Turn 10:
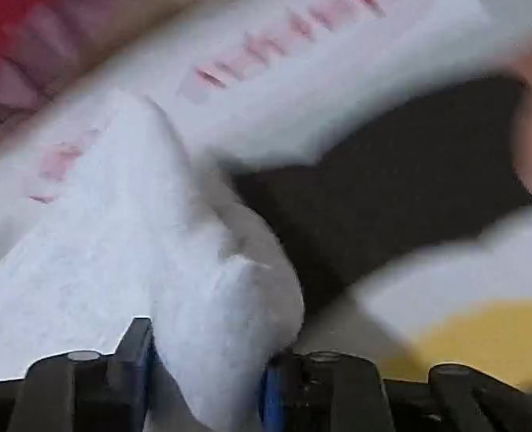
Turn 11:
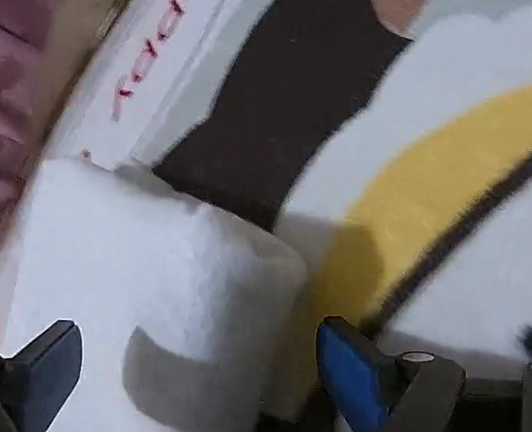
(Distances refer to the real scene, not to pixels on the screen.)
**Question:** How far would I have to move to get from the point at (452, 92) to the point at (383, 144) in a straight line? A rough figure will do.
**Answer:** Going straight from the point at (452, 92) to the point at (383, 144) covers 27 millimeters.

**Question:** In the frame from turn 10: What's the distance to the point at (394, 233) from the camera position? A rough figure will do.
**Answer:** From the lens, the point at (394, 233) is about 203 millimeters away.

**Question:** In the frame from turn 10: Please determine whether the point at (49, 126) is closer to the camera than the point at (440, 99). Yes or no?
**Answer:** no

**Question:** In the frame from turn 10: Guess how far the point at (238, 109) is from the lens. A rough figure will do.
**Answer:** The z-distance from the camera to the point at (238, 109) is 291 millimeters.

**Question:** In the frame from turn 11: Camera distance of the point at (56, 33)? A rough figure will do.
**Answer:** The point at (56, 33) has a depth from the camera of 376 millimeters.

